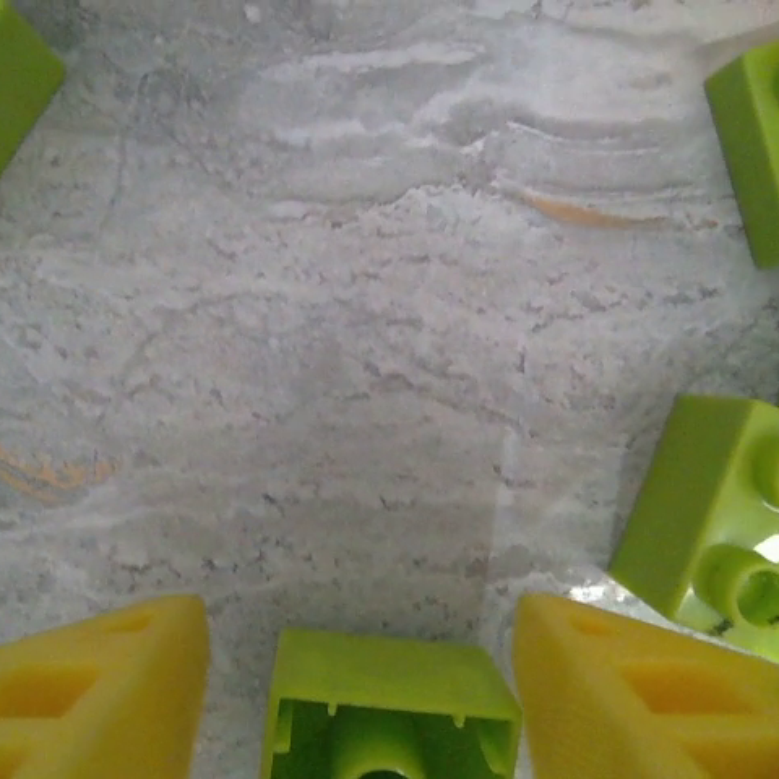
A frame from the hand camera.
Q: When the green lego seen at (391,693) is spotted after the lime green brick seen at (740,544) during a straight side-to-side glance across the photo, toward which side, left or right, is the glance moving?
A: left
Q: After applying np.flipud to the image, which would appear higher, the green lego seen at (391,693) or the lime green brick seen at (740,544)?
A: the green lego
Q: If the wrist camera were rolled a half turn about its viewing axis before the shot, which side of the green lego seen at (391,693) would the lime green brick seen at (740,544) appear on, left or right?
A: left
